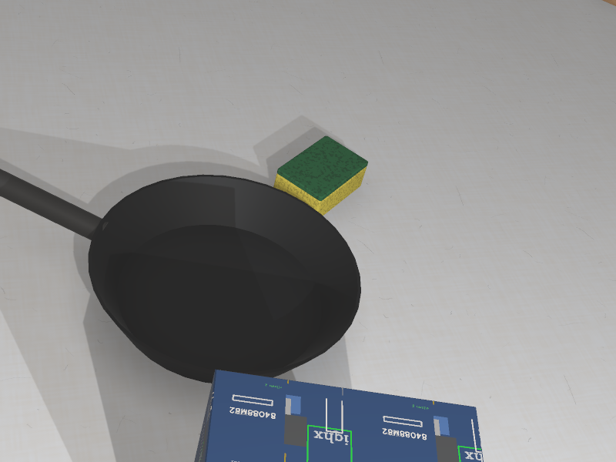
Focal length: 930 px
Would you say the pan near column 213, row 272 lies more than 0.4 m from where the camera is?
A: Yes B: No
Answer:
A
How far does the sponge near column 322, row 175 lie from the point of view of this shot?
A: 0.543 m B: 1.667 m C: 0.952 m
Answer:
C
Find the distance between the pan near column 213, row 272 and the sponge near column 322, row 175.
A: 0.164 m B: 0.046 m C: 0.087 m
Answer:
A
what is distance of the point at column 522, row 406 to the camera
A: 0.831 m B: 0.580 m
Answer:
A
